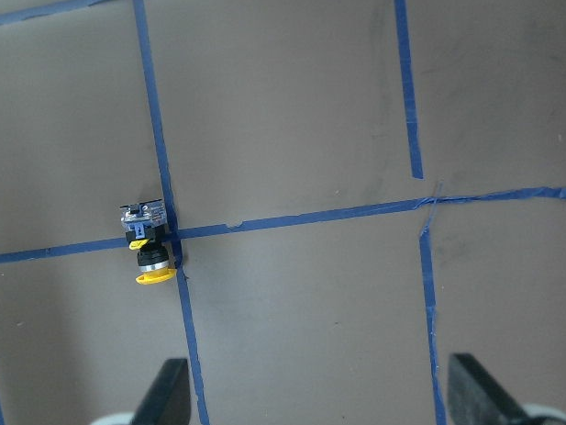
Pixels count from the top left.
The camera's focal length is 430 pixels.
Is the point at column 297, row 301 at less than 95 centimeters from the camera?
Yes.

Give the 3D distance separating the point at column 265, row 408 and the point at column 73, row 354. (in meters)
Looks like 0.214 meters.

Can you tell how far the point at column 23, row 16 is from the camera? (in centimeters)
Around 41.9 centimeters.

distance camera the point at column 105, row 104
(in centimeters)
Depth: 42.1 centimeters.

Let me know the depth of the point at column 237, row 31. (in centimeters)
It's about 40.0 centimeters away.

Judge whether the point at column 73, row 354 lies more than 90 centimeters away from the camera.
No.

